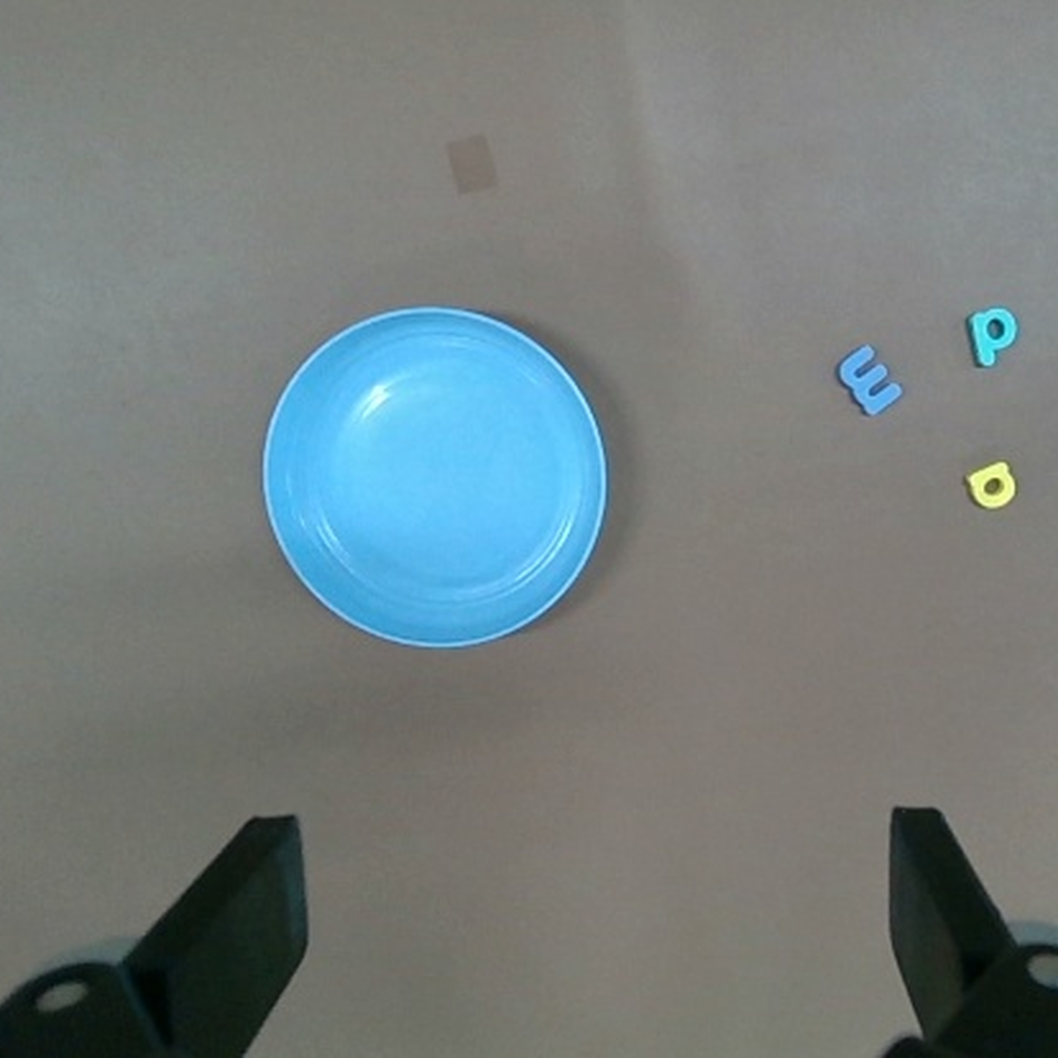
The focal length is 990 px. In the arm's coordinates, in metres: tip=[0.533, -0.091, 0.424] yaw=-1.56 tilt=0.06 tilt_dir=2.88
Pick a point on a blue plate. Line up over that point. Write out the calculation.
Blue plate: pixel (433, 443)
Going straight down, the gripper lands at: (659, 457)
Offset right in the picture ≈ -0.134 m
Offset up in the picture ≈ 0.011 m
Picture right, in the arm's axes = (cos(yaw), sin(yaw)) = (cos(-1.56), sin(-1.56)) = (0.011, -1.000)
Picture up, in the arm's axes = (-sin(yaw), cos(yaw)) = (1.000, 0.011)
Move = offset right × picture right + offset up × picture up = -0.134 × (0.011, -1.000) + 0.011 × (1.000, 0.011) = (0.010, 0.134) m
Target = tip + move = (0.533, -0.091) + (0.010, 0.134) = (0.543, 0.043) m
Length of the move = √(0.010² + 0.134²) = 0.134 m
Lined up already (within 0.02 m)? 0.134 ≥ 0.02, so no
